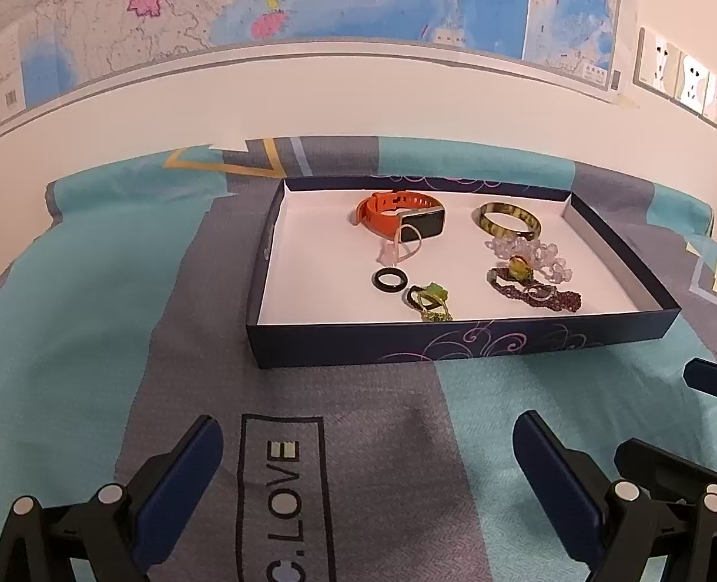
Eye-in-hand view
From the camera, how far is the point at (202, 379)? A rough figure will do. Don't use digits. eighteen centimetres
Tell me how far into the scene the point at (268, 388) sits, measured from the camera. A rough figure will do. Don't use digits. eighteen centimetres
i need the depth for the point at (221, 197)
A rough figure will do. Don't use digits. thirty-four centimetres
